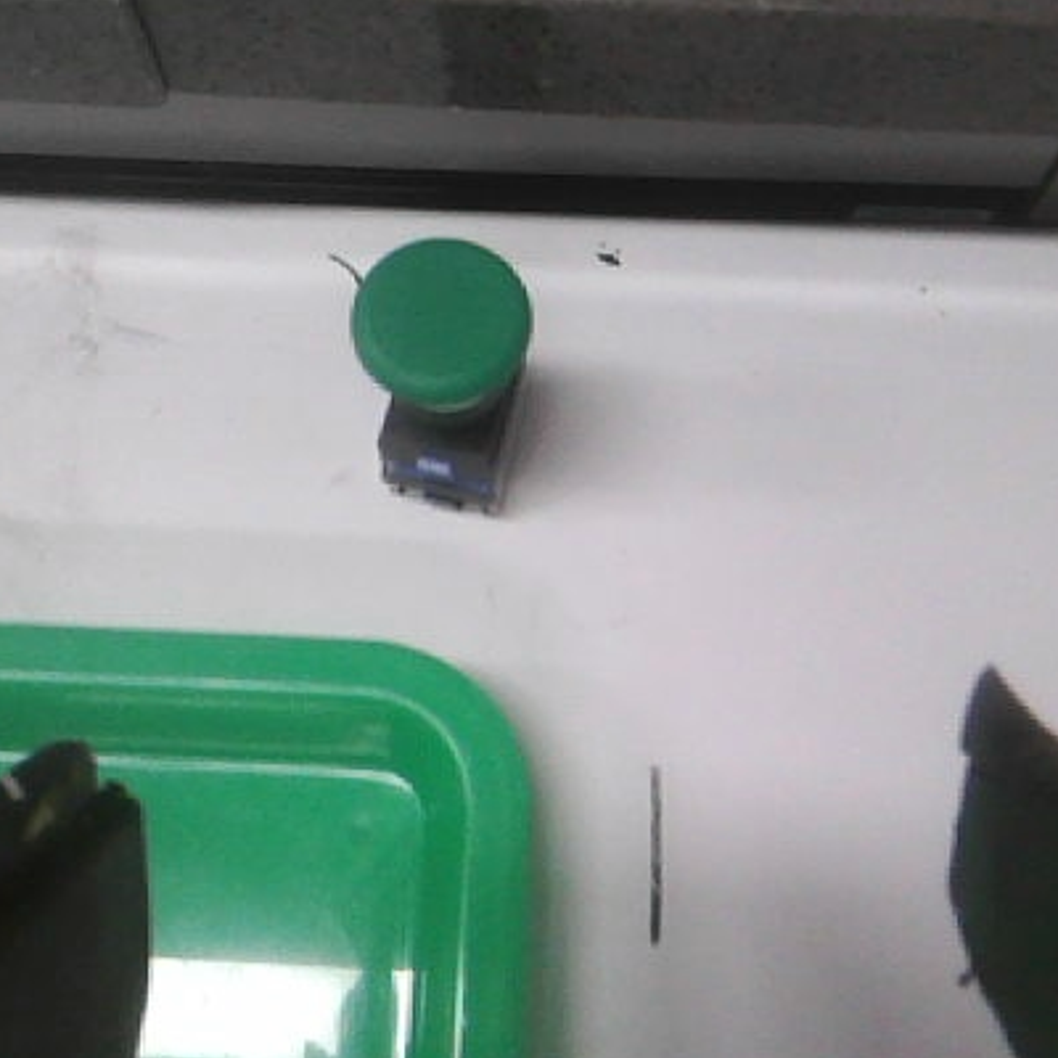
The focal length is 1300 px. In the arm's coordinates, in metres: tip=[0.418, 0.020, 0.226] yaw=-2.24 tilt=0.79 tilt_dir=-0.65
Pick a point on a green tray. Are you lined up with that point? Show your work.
Green tray: at (329, 792)
Going straight down, the gripper lands at: (561, 976)
Gap right in the picture ≈ -0.052 m
Gap up in the picture ≈ 0.040 m
Picture right, in the arm's axes = (cos(yaw), sin(yaw)) = (cos(-2.24), sin(-2.24)) = (-0.620, -0.784)
Picture up, in the arm's axes = (-sin(yaw), cos(yaw)) = (0.784, -0.620)
Move = gap right * picture right + gap up * picture up = -0.052 * (-0.620, -0.784) + 0.040 * (0.784, -0.620) = (0.064, 0.016) m
Target = tip + move = (0.418, 0.020) + (0.064, 0.016) = (0.482, 0.036) m
Length of the move = sqrt(0.064^2 + 0.016^2) = 0.066 m
Lined up (within 0.02 m)? 0.066 >= 0.02, so no
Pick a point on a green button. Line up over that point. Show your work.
Green button: at (443, 318)
Going straight down, the gripper lands at: (561, 976)
Gap right in the picture ≈ -0.020 m
Gap up in the picture ≈ 0.122 m
Picture right, in the arm's axes = (cos(yaw), sin(yaw)) = (cos(-2.24), sin(-2.24)) = (-0.620, -0.784)
Picture up, in the arm's axes = (-sin(yaw), cos(yaw)) = (0.784, -0.620)
Move = gap right * picture right + gap up * picture up = -0.020 * (-0.620, -0.784) + 0.122 * (0.784, -0.620) = (0.108, -0.060) m
Target = tip + move = (0.418, 0.020) + (0.108, -0.060) = (0.526, -0.040) m
Length of the move = sqrt(0.108^2 + (-0.060)^2) = 0.124 m
Lined up to begin with (within 0.02 m)? 0.124 >= 0.02, so no
